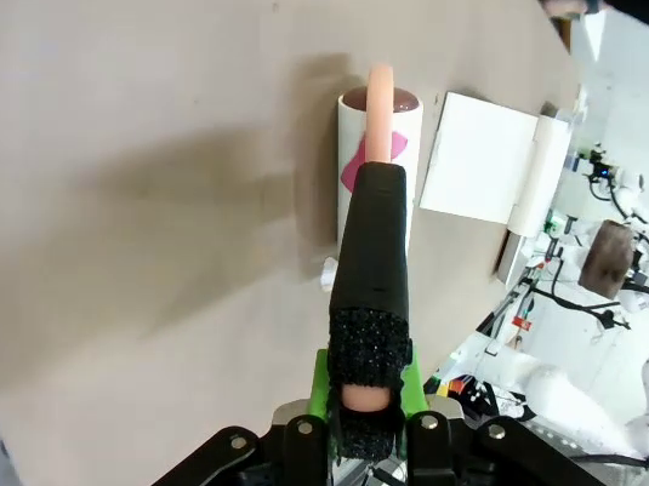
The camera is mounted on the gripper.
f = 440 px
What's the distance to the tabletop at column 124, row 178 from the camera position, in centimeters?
15.2 centimeters

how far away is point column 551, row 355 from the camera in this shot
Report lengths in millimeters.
3631 millimeters

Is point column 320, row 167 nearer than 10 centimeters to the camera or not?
no

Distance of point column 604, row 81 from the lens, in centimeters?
296.8 centimeters

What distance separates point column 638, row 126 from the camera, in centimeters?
286.3 centimeters

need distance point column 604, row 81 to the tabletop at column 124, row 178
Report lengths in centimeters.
393.3 centimeters

